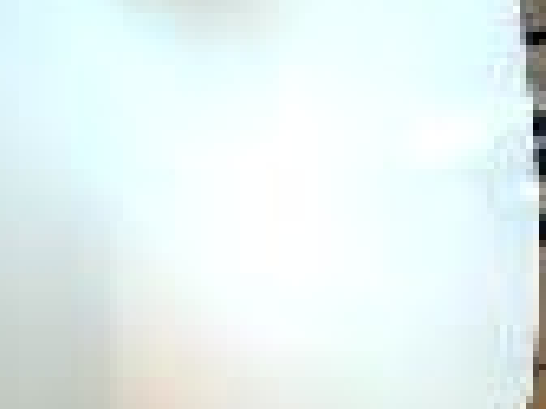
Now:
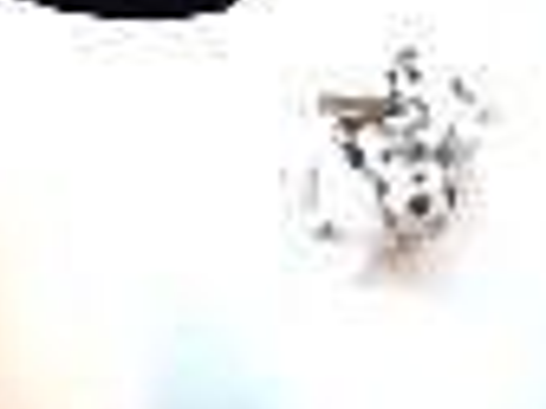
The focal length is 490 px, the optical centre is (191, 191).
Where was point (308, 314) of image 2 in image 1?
out of view
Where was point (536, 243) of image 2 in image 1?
out of view
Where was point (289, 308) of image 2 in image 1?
out of view
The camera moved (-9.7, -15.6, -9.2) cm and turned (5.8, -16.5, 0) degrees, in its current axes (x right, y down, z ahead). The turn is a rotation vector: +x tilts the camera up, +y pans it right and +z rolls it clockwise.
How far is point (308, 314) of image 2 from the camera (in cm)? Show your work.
In image 1: out of view, so can't triangulate
Estimated depth ≈ 31.6 cm
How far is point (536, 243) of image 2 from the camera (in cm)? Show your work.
In image 1: out of view, so can't triangulate
Estimated depth ≈ 37.0 cm
